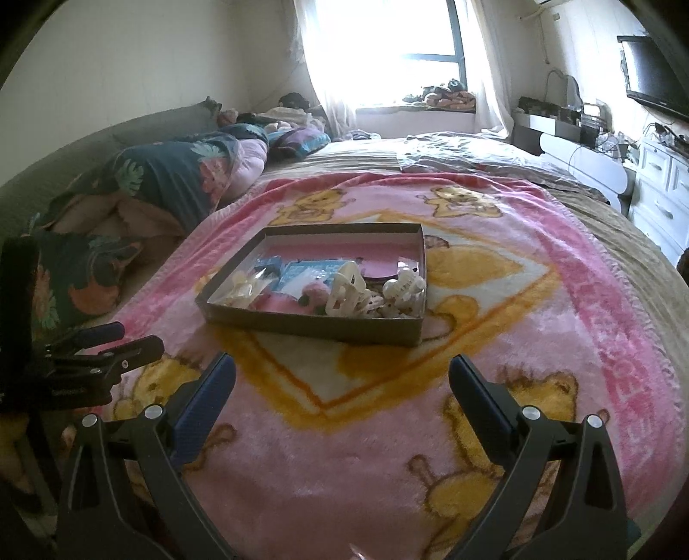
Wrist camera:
Would point [304, 92] be more than 170 centimetres from the camera in this shot?
Yes.
What's the camera's distance to point [476, 128]? Don't use digits.
Two hundred nineteen centimetres.
Which of point [380, 151] and point [182, 342] is the camera farther from?
Point [380, 151].
I'd like the distance from the camera to point [344, 370]. Don't use digits.
Twenty-six centimetres.
dist point [182, 342] to point [476, 128]? Don't use digits.
Three hundred four centimetres.
